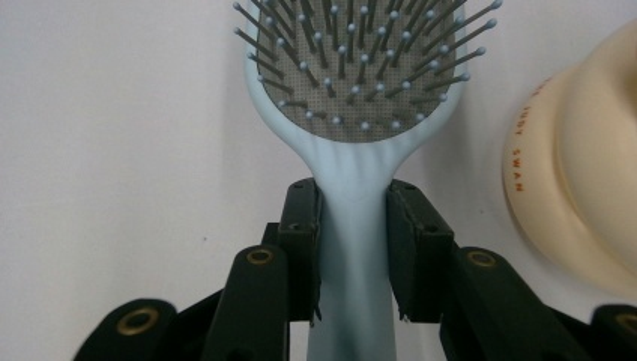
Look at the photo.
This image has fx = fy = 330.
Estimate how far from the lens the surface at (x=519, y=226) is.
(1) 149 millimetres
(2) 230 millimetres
(1)
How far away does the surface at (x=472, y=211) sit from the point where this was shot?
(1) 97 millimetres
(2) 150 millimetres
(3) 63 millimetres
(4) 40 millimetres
(2)
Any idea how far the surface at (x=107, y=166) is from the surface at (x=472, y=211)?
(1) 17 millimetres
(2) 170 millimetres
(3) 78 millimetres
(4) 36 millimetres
(2)
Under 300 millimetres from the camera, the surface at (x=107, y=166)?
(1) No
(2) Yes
(2)
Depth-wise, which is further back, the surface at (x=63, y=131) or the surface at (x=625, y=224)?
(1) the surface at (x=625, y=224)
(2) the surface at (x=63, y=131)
(2)
